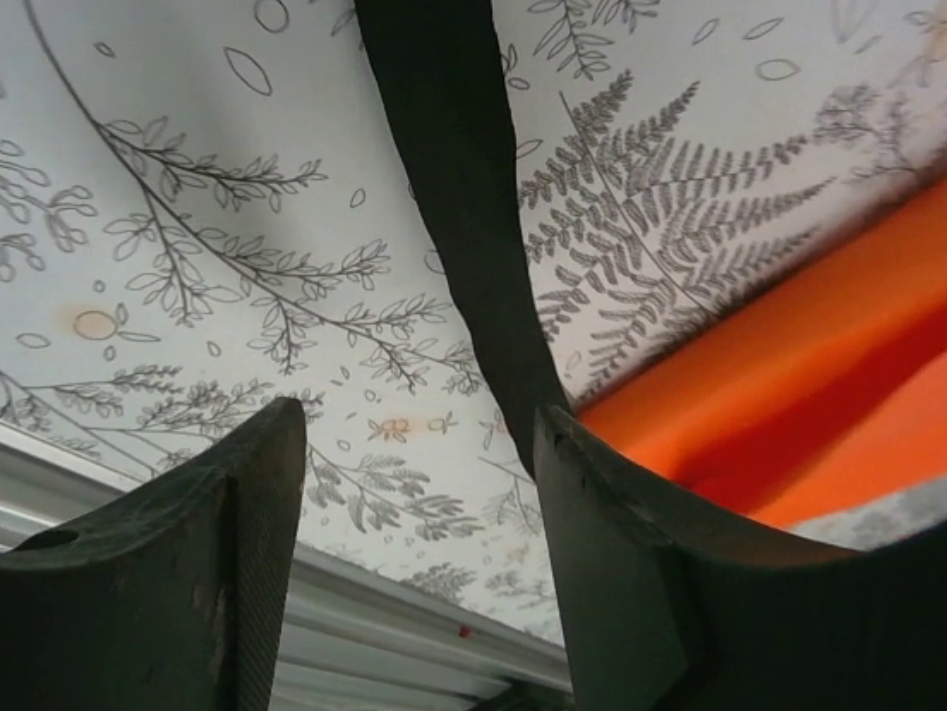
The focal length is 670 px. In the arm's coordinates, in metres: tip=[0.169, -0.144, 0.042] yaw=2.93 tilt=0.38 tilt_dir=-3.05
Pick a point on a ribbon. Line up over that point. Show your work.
Ribbon: pixel (436, 139)
Where the gripper would land: (368, 309)
Offset right in the picture ≈ 0.017 m
Offset up in the picture ≈ 0.047 m
Picture right, in the arm's axes = (cos(yaw), sin(yaw)) = (cos(2.93), sin(2.93)) = (-0.978, 0.210)
Picture up, in the arm's axes = (-sin(yaw), cos(yaw)) = (-0.210, -0.978)
Move = offset right × picture right + offset up × picture up = 0.017 × (-0.978, 0.210) + 0.047 × (-0.210, -0.978) = (-0.026, -0.042) m
Target = tip + move = (0.169, -0.144) + (-0.026, -0.042) = (0.143, -0.186) m
Distance to move = √((-0.026)² + (-0.042)²) = 0.049 m
Lined up before moving (within 0.02 m)? 0.049 ≥ 0.02, so no
